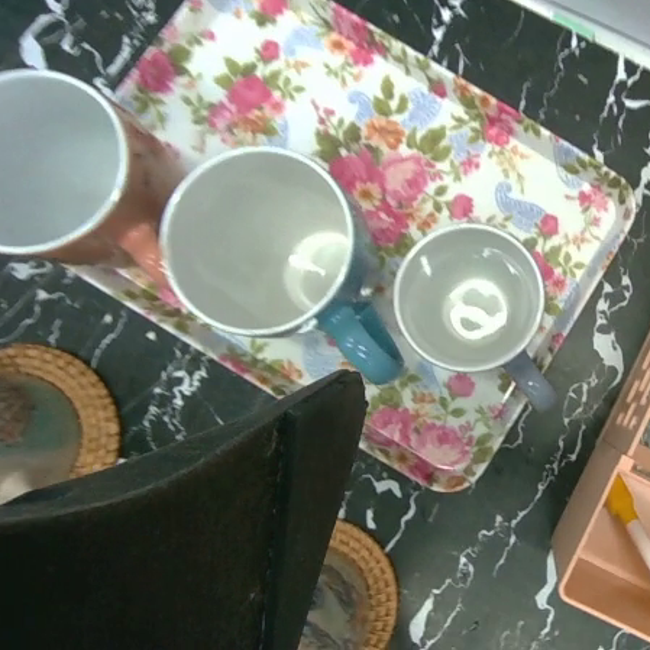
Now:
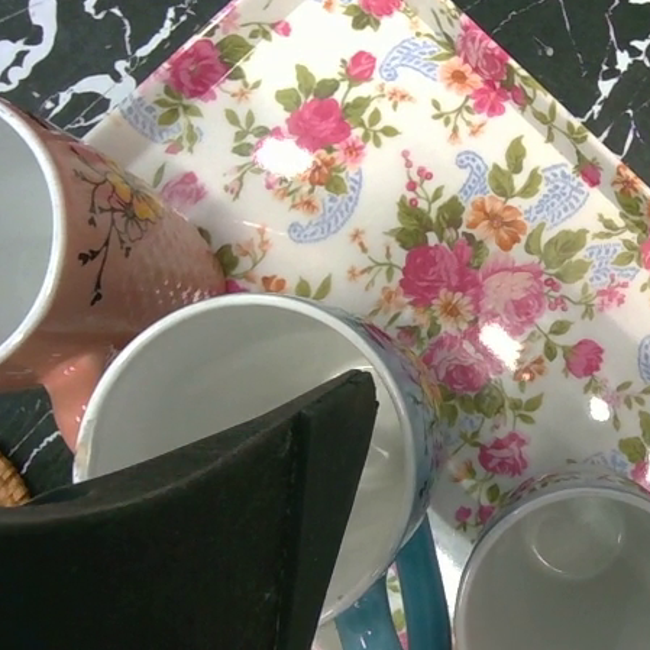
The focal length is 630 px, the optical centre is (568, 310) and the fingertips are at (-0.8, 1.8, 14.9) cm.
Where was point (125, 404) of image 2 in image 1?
[181, 236]
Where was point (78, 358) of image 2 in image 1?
[139, 225]
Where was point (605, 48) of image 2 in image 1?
[432, 8]
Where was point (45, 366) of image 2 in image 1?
[121, 232]
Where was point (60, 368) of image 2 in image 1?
[130, 232]
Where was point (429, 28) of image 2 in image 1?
[310, 16]
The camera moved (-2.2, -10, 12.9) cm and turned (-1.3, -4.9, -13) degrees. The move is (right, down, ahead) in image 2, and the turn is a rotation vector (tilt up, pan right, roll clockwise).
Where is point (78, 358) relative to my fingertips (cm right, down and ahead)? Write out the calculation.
Same point in image 1: (139, 225)
Lens distortion: small
With the camera's turn undone = (139, 225) rotated by (1.3, 4.9, 13) degrees = (241, 131)
Shift in y = 131 − 358 = -227 px
Pixels from centre = 131 − 310 = -179 px
Depth = (focal length × move down − pixels from centre × move ahead) / shift = (630 × (-10) − (-179) × 12.9) / (-227) = (-6300 − (-2309.1)) / (-227) = -3990.9 / (-227) = 17.6 cm
Right of the camera ≈ -13.9 cm
Down from the camera ≈ 1.4 cm
Offset = (right, down, depth) − fingertips = (-13.9, 1.4, 17.6) − (-0.8, 1.8, 14.9) = (-13.1, -0.4, 2.7) cm
If I closed now, would that point be between the fingertips? no
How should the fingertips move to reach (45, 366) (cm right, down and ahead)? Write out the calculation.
Same point in image 1: (121, 232)
Lens distortion: small
With the camera's turn undone = (121, 232) rotated by (1.3, 4.9, 13) degrees = (224, 134)
Shift in y = 134 − 366 = -232 px
Pixels from centre = 134 − 310 = -176 px
Depth = (focal length × move down − pixels from centre × move ahead) / shift = (630 × (-10) − (-176) × 12.9) / (-232) = (-6300 − (-2270.4)) / (-232) = -4029.6 / (-232) = 17.4 cm
Right of the camera ≈ -14.7 cm
Down from the camera ≈ 1.6 cm
Offset = (right, down, depth) − fingertips = (-14.7, 1.6, 17.4) − (-0.8, 1.8, 14.9) = (-13.9, -0.2, 2.5) cm
If I closed now, would that point be between the fingertips? no
